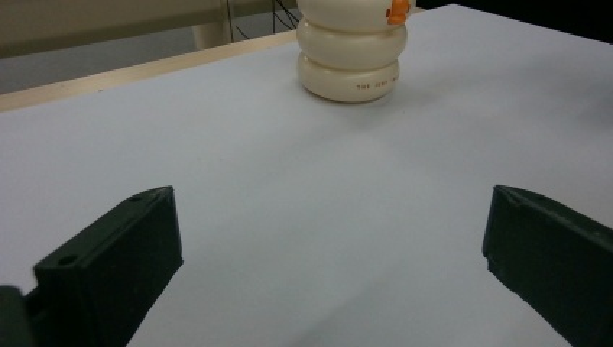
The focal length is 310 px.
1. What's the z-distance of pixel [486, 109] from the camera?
about 30.6 centimetres
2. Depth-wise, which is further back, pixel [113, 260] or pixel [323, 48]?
pixel [323, 48]
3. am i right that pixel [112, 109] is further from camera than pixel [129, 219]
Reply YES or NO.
YES
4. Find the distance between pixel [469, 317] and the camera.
about 15.6 centimetres
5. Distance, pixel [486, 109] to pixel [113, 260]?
about 33.5 centimetres
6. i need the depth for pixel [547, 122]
about 29.0 centimetres
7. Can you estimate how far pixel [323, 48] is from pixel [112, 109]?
about 20.0 centimetres
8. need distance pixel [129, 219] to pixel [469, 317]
about 16.1 centimetres
